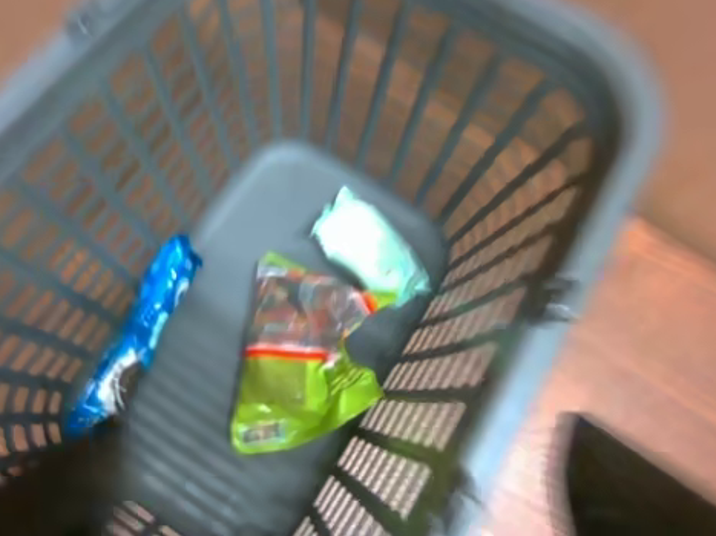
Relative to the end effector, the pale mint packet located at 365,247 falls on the right.
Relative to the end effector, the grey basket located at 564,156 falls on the right.
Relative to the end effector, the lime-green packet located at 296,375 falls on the left.
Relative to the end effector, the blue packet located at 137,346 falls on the left.
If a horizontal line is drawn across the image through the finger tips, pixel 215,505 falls below it.
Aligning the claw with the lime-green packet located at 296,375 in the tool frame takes 3.4 cm to the left and 20.3 cm down.
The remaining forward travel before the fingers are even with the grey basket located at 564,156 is 23.8 cm.
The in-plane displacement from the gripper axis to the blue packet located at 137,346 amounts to 16.4 cm to the left and 17.0 cm down.
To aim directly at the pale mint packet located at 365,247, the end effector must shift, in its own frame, down.
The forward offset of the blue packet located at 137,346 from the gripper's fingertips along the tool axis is 26.7 cm.
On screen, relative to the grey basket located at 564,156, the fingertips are lower.
